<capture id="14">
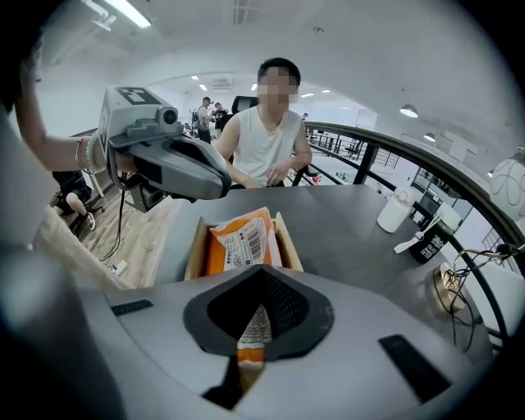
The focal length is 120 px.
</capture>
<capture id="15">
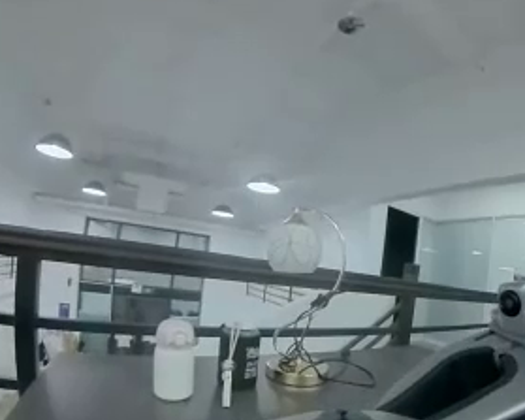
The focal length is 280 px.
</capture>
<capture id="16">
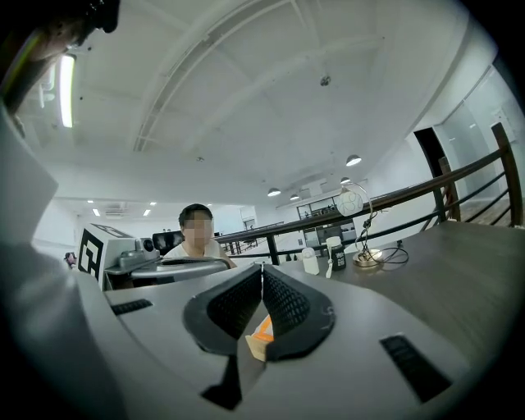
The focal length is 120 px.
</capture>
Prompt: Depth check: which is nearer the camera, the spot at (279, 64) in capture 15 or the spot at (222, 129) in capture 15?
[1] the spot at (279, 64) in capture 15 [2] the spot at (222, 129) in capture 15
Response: 1

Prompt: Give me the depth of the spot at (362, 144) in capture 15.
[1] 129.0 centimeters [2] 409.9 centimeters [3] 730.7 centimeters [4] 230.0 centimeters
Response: 2

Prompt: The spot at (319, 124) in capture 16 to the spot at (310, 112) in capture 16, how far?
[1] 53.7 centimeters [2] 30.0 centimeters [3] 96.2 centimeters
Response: 1

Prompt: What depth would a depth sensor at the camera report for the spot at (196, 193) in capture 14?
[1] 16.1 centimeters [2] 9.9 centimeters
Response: 2

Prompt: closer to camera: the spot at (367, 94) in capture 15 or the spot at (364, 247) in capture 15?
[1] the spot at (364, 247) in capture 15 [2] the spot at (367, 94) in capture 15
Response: 2

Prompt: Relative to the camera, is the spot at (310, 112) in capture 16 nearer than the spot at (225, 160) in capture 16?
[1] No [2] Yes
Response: 2

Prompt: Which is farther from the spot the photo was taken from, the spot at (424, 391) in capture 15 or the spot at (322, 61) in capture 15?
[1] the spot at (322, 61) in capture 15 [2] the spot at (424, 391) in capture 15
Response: 1

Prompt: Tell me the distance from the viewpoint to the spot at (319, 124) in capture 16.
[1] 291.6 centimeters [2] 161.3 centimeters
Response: 1

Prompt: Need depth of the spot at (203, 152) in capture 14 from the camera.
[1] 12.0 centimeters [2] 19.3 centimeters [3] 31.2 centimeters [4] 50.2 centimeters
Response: 1

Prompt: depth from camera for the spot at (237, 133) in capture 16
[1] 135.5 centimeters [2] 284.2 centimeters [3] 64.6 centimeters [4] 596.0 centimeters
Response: 2

